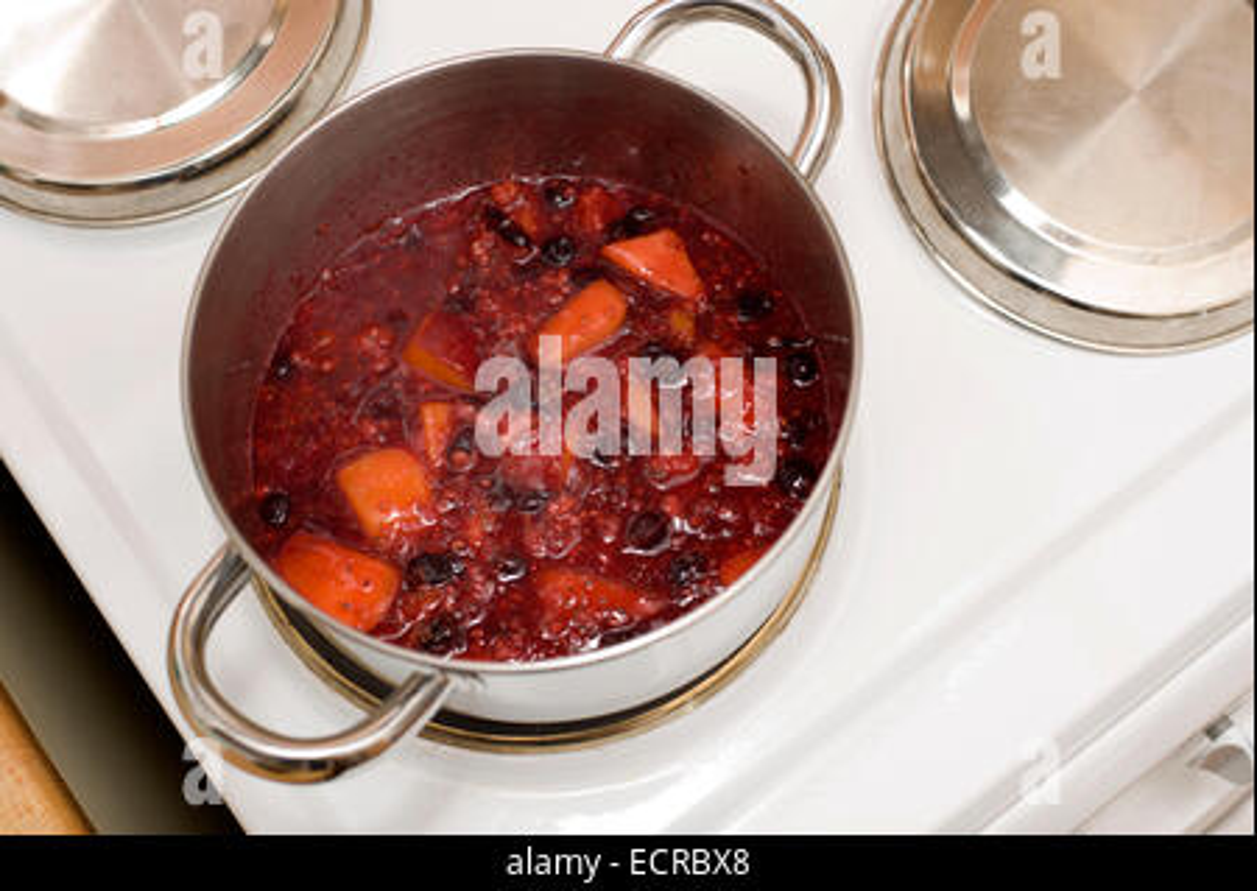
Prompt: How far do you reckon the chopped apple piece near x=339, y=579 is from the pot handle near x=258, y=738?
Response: The chopped apple piece near x=339, y=579 and the pot handle near x=258, y=738 are 92 mm apart.

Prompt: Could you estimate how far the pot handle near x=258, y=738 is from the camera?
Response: The pot handle near x=258, y=738 appears at a camera distance of 660 mm.

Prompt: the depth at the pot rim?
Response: The pot rim lies at roughly 656 mm from the camera.

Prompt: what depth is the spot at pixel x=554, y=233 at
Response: The spot at pixel x=554, y=233 has a depth from the camera of 799 mm.

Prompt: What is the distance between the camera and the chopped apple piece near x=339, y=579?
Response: The chopped apple piece near x=339, y=579 appears at a camera distance of 738 mm.

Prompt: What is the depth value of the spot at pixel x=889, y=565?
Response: The distance from the camera to the spot at pixel x=889, y=565 is 752 mm.

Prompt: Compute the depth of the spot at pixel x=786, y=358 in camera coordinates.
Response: The camera's distance to the spot at pixel x=786, y=358 comes out to 768 mm.

